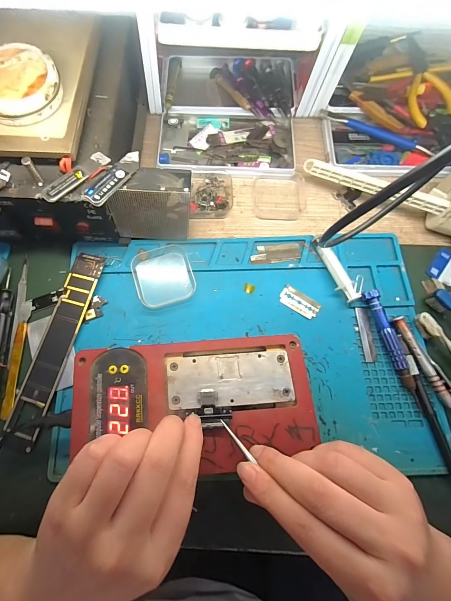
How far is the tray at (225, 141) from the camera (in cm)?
37.8
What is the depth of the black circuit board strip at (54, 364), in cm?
29.5
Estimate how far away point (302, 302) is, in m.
0.305
